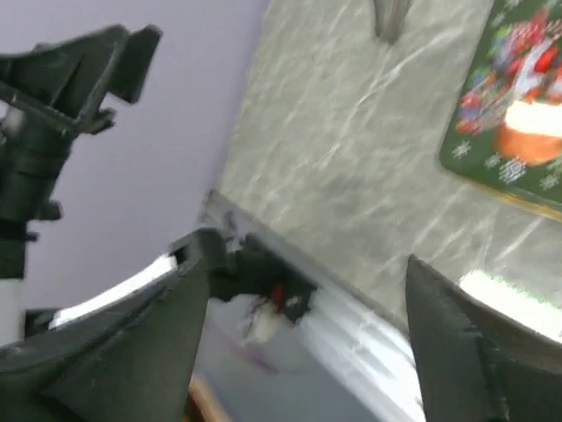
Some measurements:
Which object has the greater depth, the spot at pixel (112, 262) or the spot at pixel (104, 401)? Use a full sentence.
As for the spot at pixel (112, 262) and the spot at pixel (104, 401), the farther away is the spot at pixel (112, 262).
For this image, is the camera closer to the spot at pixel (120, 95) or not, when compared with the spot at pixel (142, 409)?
nope
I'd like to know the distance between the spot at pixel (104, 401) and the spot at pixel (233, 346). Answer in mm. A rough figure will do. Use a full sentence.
The direct distance between the spot at pixel (104, 401) and the spot at pixel (233, 346) works out to 725 mm.
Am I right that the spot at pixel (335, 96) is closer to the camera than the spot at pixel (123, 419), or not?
nope
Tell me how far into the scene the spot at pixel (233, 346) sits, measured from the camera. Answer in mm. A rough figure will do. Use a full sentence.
The spot at pixel (233, 346) appears at a camera distance of 781 mm.
